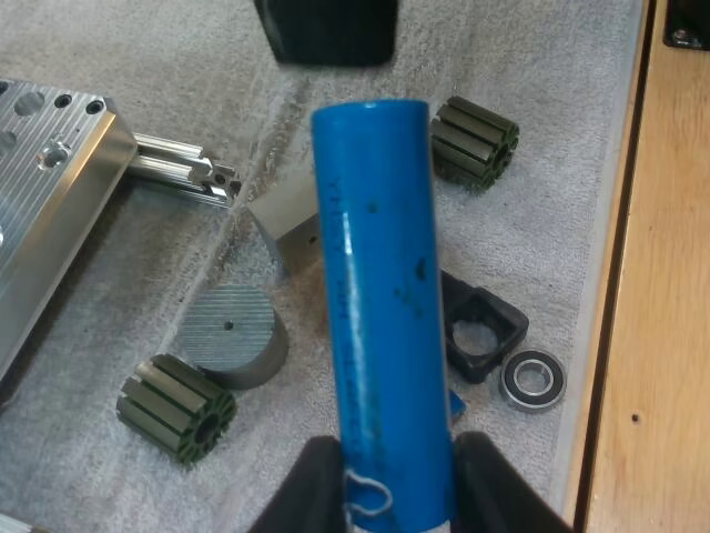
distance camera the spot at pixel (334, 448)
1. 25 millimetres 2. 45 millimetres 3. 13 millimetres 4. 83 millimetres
4.
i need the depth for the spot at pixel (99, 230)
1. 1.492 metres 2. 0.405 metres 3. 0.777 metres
2.
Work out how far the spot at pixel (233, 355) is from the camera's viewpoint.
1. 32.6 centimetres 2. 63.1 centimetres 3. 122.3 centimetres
1.
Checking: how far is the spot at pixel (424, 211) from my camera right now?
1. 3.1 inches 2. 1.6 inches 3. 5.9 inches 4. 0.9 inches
1.
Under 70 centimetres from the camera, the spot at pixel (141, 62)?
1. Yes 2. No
1.
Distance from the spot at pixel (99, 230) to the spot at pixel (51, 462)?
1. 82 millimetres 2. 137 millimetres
2.
